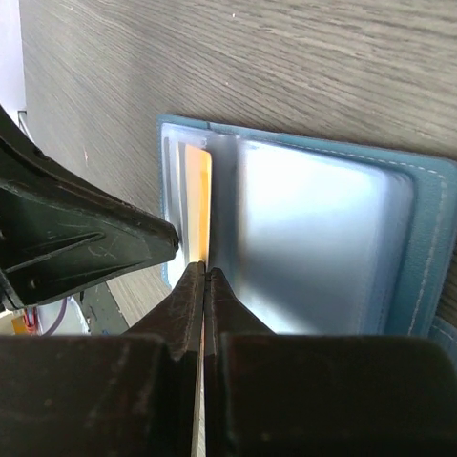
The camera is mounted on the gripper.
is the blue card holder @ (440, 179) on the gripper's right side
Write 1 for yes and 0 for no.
1

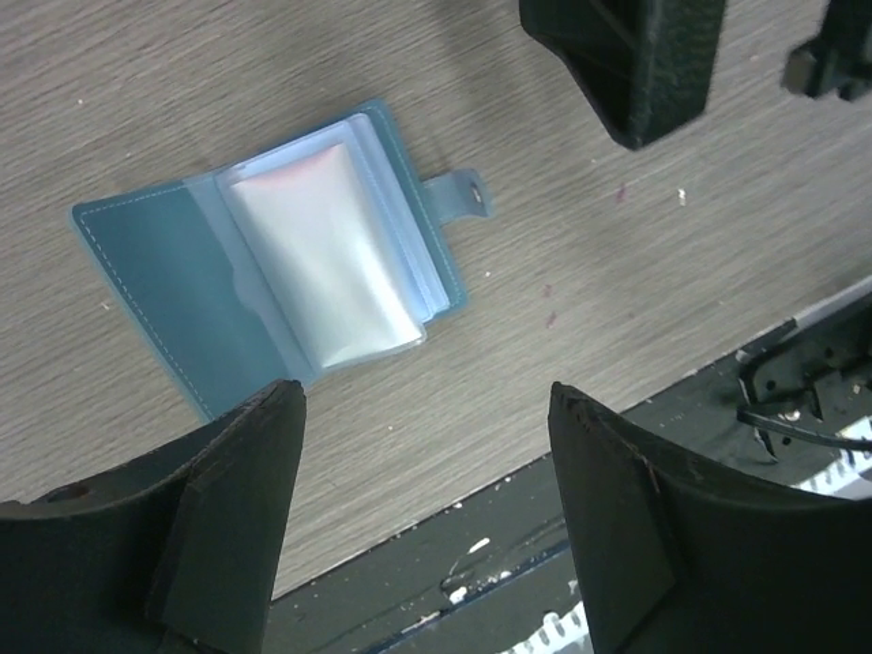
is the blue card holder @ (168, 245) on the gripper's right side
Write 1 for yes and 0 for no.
0

